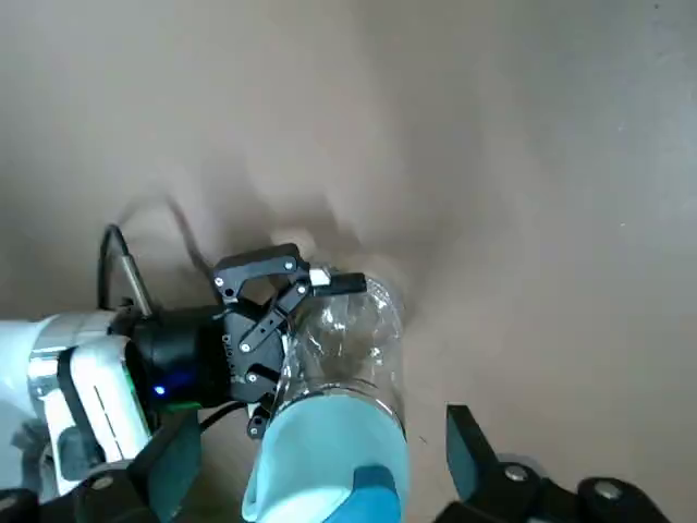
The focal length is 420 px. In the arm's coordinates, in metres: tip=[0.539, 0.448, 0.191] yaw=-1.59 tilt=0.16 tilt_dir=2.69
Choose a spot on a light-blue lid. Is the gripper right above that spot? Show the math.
Light-blue lid: pixel (327, 464)
Going straight down, the gripper lands at: (351, 291)
Gap right in the image ≈ 0.001 m
Gap up in the image ≈ -0.015 m
Image right, in the arm's axes = (cos(yaw), sin(yaw)) = (cos(-1.59), sin(-1.59)) = (-0.019, -1.000)
Image up, in the arm's axes = (-sin(yaw), cos(yaw)) = (1.000, -0.019)
Move = gap right × image right + gap up × image up = 0.001 × (-0.019, -1.000) + (-0.015) × (1.000, -0.019) = (-0.015, -0.001) m
Goal = tip + move = (0.539, 0.448) + (-0.015, -0.001) = (0.524, 0.447) m
Distance to move = √((-0.015)² + (-0.001)²) = 0.015 m
Lined up (within 0.02 m)? 0.015 < 0.02, so yes
